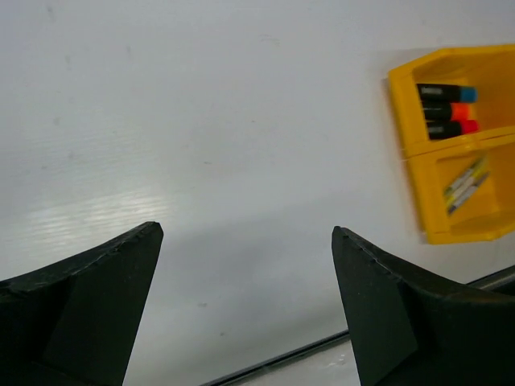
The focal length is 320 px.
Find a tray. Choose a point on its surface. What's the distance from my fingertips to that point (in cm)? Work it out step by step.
Where the fingertips would meet: at (244, 231), depth ~ 14.9 cm
Tray: at (406, 88), depth ~ 41.4 cm
Ahead = object depth - fingertip depth = 41.4 - 14.9 = 26.5 cm
Right of the fingertips ~ 20.3 cm
Down from the fingertips ~ -15.8 cm
Straight-line distance = sqrt(ahead**2 + right**2 + down**2) = sqrt(26.5**2 + 20.3**2 + (-15.8)**2) = 36.9 cm
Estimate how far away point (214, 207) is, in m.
0.366
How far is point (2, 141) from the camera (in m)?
0.313
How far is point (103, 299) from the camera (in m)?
0.097
